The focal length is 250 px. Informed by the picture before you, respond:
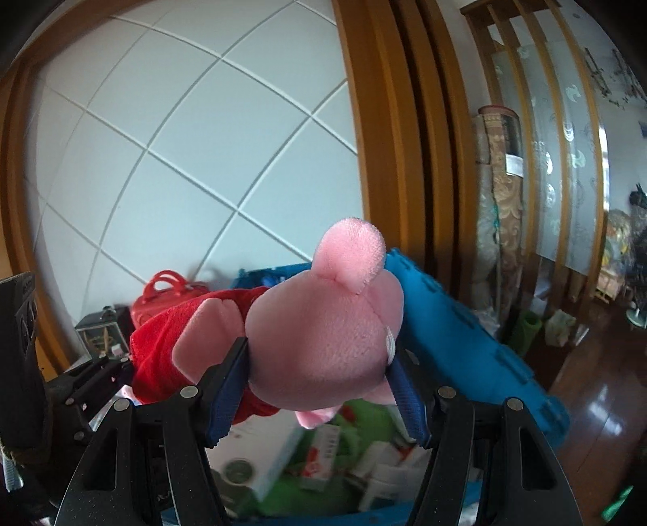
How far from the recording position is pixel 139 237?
712mm

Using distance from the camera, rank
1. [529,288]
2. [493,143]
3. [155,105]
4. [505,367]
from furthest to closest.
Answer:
[529,288], [493,143], [155,105], [505,367]

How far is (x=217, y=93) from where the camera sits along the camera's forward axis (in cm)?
62.2

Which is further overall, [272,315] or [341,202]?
[341,202]

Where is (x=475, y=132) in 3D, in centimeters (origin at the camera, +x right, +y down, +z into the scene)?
(65.3, -60.1, 77.4)

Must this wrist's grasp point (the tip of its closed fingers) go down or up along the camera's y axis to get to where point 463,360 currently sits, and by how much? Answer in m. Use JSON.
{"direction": "down", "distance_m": 0.085}

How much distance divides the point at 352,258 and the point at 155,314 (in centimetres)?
76.2

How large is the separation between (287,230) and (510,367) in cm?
76.8

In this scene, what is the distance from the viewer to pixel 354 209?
88.3 centimetres

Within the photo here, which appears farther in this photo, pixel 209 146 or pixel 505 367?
pixel 209 146

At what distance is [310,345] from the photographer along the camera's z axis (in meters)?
0.100

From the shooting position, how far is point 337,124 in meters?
0.760

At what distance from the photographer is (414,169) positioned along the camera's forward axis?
2.394ft

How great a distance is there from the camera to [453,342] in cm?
33.1

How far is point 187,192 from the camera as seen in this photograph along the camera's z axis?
71.6 cm

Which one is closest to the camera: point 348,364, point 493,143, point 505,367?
point 348,364

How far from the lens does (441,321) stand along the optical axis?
1.205ft

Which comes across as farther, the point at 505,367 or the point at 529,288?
the point at 529,288

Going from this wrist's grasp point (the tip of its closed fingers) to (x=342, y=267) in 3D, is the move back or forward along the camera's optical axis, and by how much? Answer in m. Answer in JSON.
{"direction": "back", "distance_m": 0.021}

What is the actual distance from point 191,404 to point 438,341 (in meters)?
0.400

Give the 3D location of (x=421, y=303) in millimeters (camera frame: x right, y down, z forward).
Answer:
(192, 53, 448)

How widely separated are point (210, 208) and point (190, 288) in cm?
27.4

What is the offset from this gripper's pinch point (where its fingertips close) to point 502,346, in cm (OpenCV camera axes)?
(21.3, 4.7, 9.7)

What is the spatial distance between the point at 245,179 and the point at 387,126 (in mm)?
502

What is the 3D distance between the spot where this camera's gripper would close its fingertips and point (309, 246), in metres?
0.774

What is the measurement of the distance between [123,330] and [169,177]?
58.2cm

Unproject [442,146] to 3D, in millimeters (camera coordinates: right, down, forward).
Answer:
(431, -456, 723)
